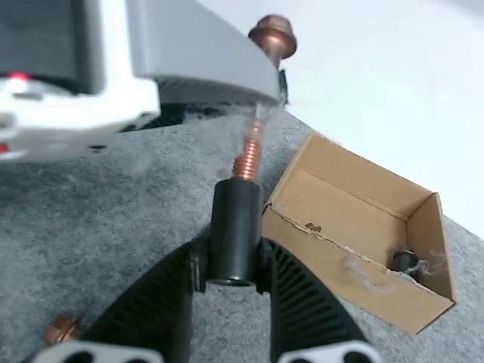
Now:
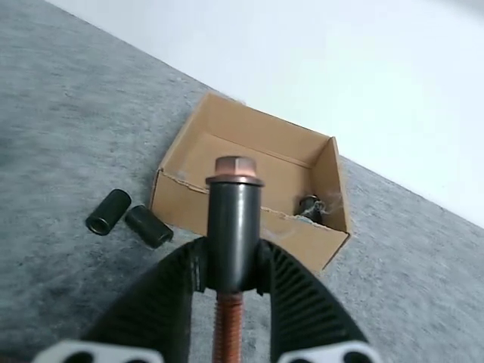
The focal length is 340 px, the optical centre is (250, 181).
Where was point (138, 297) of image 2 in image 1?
on the gripper
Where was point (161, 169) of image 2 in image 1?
[270, 204]
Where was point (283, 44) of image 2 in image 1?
[390, 93]
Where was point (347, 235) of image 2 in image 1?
[452, 303]
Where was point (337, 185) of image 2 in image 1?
[442, 246]
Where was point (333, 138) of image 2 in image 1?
[437, 193]
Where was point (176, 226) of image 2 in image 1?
hidden
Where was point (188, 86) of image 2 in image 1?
[287, 123]
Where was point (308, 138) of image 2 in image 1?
[408, 189]
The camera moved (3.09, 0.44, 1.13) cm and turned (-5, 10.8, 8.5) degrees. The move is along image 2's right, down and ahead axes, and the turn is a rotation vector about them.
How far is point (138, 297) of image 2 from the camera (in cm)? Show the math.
In image 1: it moves with the camera, so can't triangulate
Depth by eye ≈ 8.7 cm
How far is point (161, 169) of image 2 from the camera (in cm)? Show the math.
In image 1: (270, 204)
Lens distortion: small
Without the rotation = (270, 204) rotated by (5, -10.8, -8.5) degrees = (207, 176)
Shift in x = 207 − 161 = 46 px
Pixels from centre = 207 − 250 = -43 px
Depth = (focal length × move right − pixels from centre × move ahead) / shift = (340 × 3.09 − (-43) × 1.13) / 46 = (1050.6 − (-48.59)) / 46 = 1099.19 / 46 = 23.9 cm
